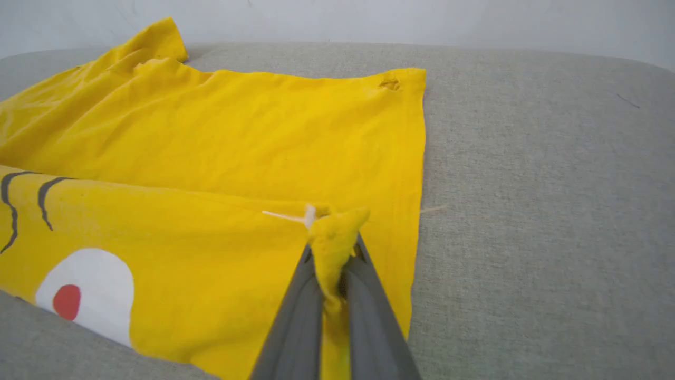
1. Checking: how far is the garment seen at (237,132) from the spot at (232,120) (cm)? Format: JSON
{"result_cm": 1.7}
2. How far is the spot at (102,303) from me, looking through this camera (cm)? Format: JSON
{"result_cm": 14.1}
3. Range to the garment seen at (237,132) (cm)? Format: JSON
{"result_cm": 22.1}
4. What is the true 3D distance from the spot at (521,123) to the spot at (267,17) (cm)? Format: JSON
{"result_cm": 41.2}
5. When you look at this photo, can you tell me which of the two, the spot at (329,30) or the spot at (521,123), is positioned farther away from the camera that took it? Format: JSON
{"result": "spot at (329,30)"}
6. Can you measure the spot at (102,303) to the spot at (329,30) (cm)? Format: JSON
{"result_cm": 45.0}
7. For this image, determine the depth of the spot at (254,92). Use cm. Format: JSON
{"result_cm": 24.8}
